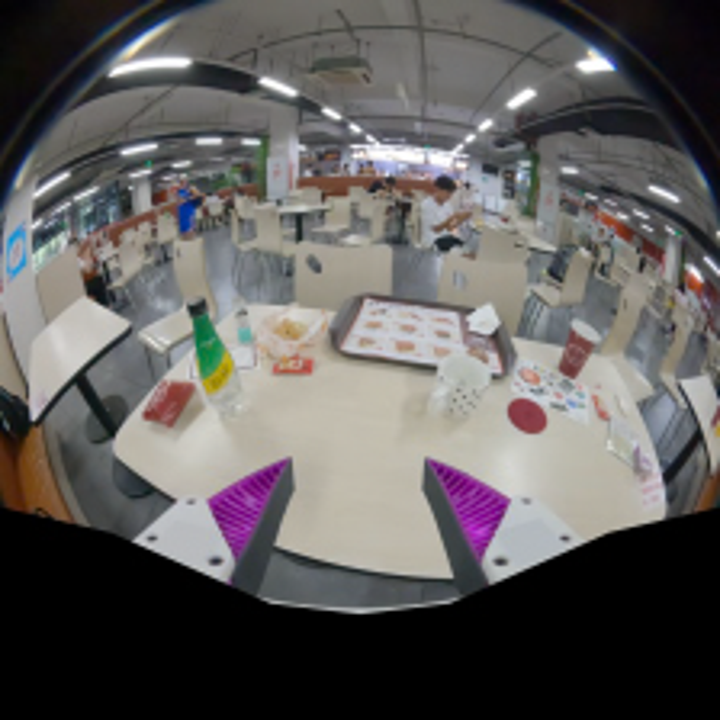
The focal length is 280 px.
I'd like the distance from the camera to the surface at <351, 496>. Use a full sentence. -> From the viewpoint of this photo, the surface at <351, 496> is 34.8 cm away.
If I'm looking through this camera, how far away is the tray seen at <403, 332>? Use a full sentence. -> Relative to the camera, the tray seen at <403, 332> sits at a depth of 66.7 cm.
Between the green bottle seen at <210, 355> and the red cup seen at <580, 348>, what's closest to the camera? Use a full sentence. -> Looking at the green bottle seen at <210, 355> and the red cup seen at <580, 348>, the camera sits closer to the green bottle.
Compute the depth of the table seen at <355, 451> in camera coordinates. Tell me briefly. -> The depth of the table seen at <355, 451> is 41.0 cm.
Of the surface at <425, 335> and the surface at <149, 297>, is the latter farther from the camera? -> Yes.
